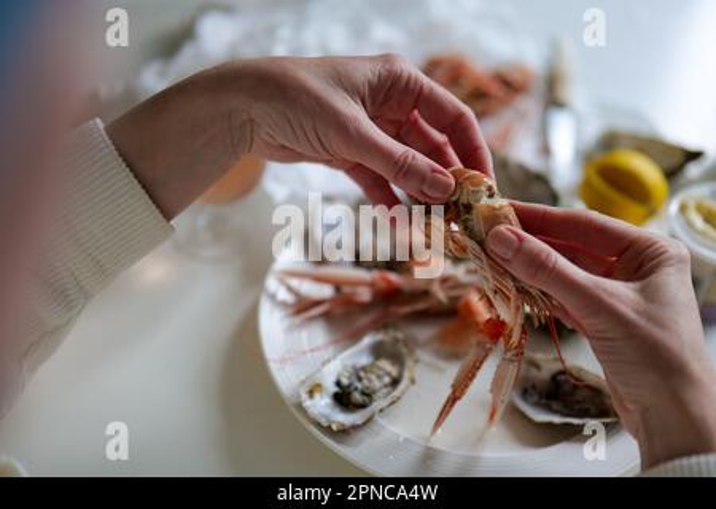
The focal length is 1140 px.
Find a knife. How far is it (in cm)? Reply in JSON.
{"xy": [560, 126], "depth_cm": 96.1}
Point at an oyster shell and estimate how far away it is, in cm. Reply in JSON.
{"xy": [360, 380], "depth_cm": 78.8}
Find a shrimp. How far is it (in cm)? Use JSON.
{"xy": [494, 287], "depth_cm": 75.4}
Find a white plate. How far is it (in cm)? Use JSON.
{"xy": [425, 403], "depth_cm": 79.2}
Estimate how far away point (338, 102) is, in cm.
72.4
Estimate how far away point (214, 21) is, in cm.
102.8
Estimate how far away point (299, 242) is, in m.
0.882
